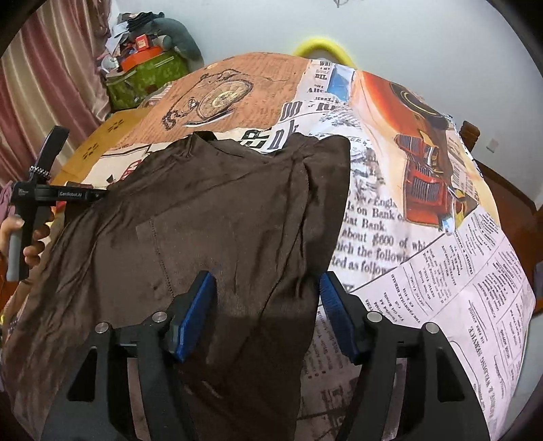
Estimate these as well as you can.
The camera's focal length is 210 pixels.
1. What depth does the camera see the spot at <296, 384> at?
Depth: 84 millimetres.
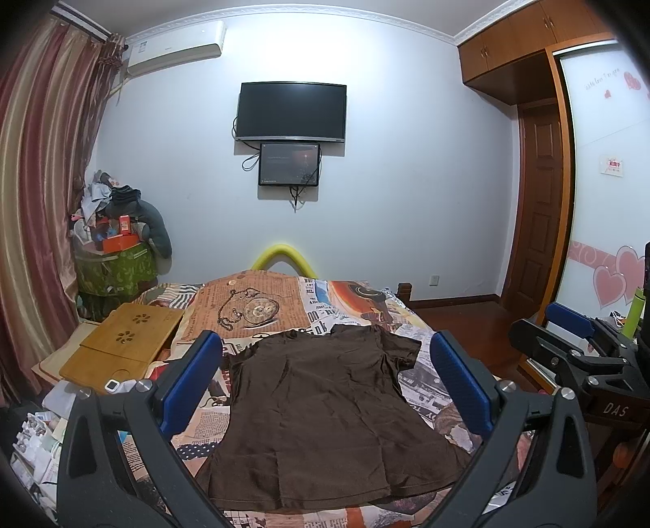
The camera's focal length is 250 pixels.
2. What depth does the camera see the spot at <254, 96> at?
Depth: 1333 millimetres.
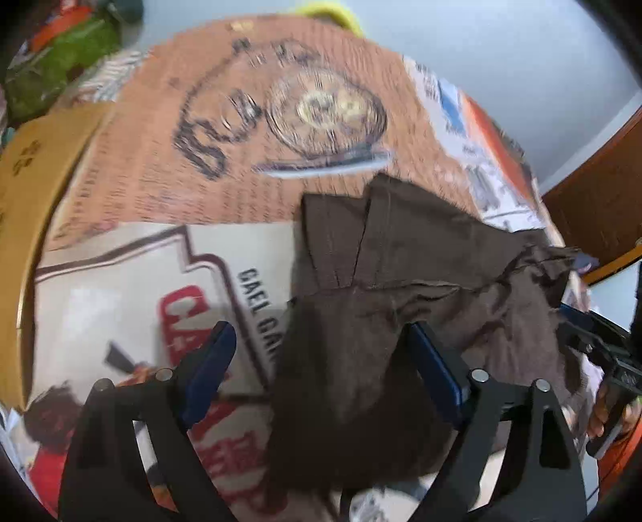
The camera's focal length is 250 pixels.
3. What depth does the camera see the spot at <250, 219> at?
Depth: 177 millimetres.
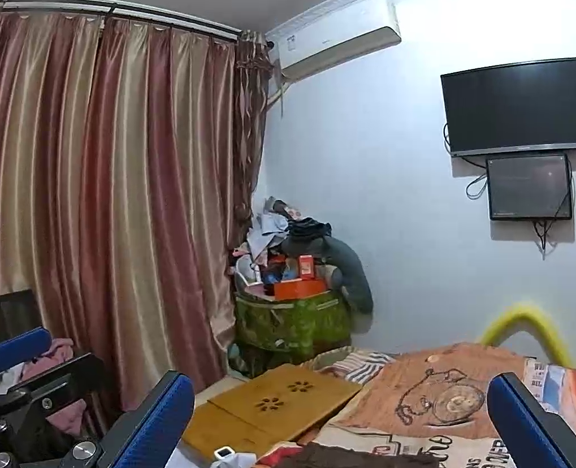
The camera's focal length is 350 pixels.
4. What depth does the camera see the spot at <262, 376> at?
Depth: 1067 millimetres.
